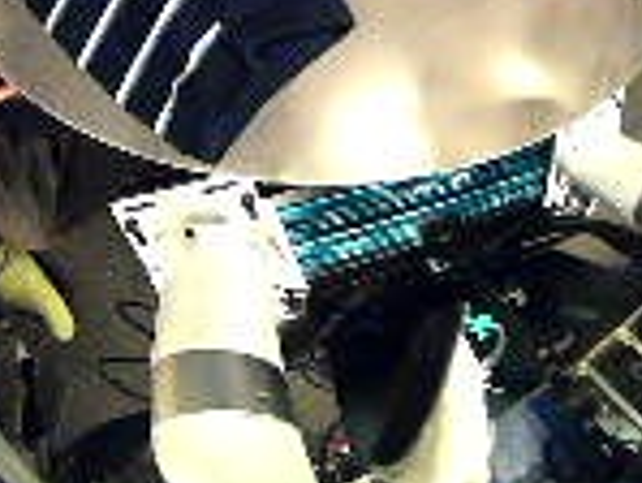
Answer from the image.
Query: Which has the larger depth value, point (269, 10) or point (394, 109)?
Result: Point (394, 109).
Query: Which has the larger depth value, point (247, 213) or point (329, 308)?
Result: Point (329, 308).
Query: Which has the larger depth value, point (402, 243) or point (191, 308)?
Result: Point (402, 243).
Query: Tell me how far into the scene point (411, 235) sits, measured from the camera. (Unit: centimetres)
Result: ~36.4 cm.
